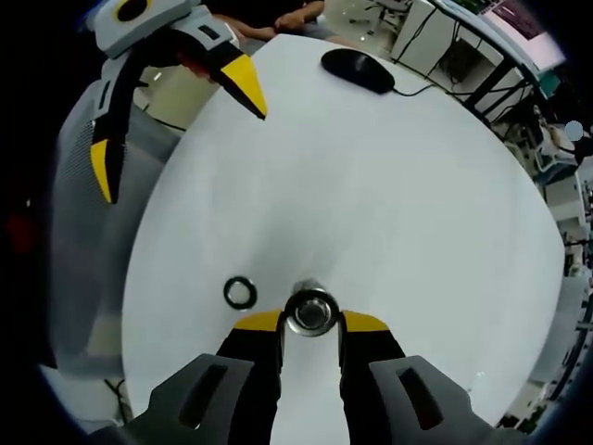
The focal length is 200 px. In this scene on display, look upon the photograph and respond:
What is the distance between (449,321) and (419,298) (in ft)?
0.229

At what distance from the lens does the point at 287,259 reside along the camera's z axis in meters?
0.183

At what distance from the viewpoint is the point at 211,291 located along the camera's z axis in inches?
6.99

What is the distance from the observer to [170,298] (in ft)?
0.574

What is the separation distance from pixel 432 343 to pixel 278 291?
0.200 m

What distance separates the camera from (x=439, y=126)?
8.26 inches

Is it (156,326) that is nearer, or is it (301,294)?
(301,294)

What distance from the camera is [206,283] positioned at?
0.178m

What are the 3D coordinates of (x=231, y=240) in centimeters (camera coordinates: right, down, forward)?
(-7.2, 1.4, 18.5)

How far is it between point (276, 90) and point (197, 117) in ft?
0.363

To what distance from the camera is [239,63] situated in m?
0.096

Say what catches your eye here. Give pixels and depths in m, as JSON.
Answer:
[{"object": "black computer mouse", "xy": [357, 69], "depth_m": 0.198}]

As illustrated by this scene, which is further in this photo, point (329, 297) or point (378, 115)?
point (378, 115)

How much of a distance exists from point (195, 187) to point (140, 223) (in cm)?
9.6

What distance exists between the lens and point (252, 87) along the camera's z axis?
0.103 m

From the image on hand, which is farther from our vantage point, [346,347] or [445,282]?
[445,282]

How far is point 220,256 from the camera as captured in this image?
0.182 m

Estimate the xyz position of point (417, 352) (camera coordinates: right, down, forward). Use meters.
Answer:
(0.136, 0.151, 0.170)
